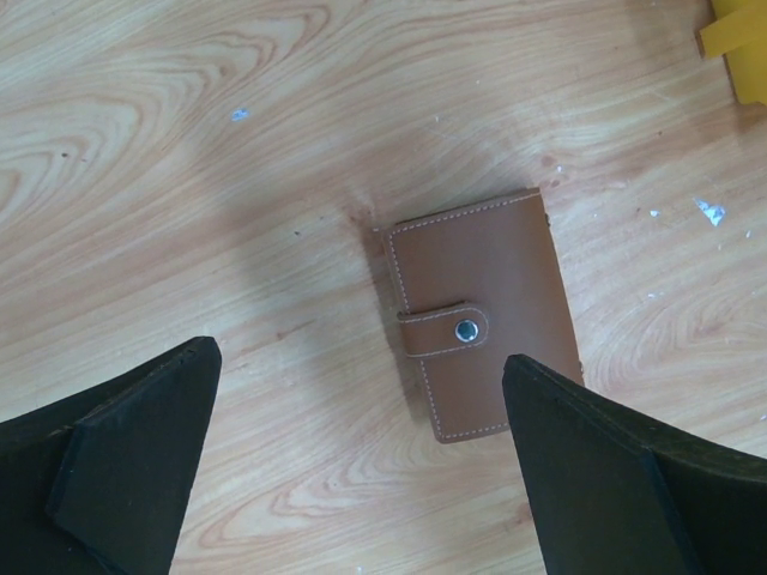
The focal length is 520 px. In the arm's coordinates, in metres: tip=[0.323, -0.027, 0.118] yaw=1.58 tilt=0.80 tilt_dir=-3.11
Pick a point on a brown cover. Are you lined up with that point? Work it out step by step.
Brown cover: pixel (470, 254)
Where the gripper would land if it went straight down: (359, 315)
Offset right in the picture ≈ 0.049 m
Offset up in the picture ≈ 0.031 m
Picture right, in the arm's axes = (cos(yaw), sin(yaw)) = (cos(1.58), sin(1.58)) = (-0.009, 1.000)
Picture up, in the arm's axes = (-sin(yaw), cos(yaw)) = (-1.000, -0.009)
Move = offset right × picture right + offset up × picture up = 0.049 × (-0.009, 1.000) + 0.031 × (-1.000, -0.009) = (-0.031, 0.049) m
Goal = tip + move = (0.323, -0.027) + (-0.031, 0.049) = (0.292, 0.022) m
Length of the move = √((-0.031)² + 0.049²) = 0.058 m
Lined up (within 0.02 m)? 0.058 ≥ 0.02, so no
